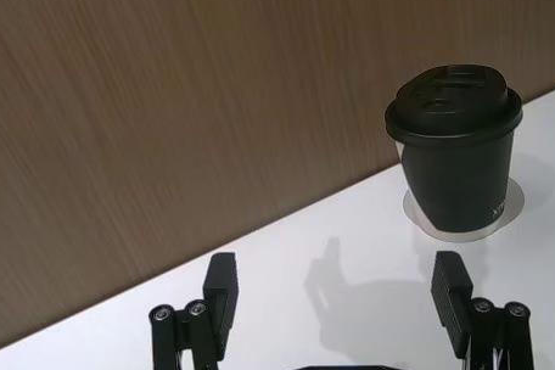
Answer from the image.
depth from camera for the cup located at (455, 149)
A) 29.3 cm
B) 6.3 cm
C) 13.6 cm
A
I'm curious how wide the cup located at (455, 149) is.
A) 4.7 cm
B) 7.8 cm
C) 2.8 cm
B
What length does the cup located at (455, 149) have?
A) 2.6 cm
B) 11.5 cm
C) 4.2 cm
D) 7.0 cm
B
